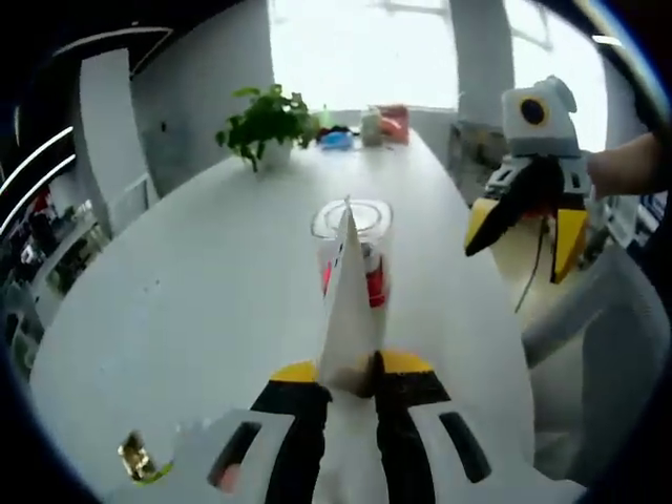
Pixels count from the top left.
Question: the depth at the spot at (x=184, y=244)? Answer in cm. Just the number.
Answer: 42.4

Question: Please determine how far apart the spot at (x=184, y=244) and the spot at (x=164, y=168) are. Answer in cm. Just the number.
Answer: 318.7

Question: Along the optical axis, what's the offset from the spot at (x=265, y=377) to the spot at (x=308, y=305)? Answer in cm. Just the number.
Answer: 7.6

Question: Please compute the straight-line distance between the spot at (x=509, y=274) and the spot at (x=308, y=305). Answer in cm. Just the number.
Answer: 166.4

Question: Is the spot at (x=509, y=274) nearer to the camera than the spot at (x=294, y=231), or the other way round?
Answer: spot at (x=294, y=231)

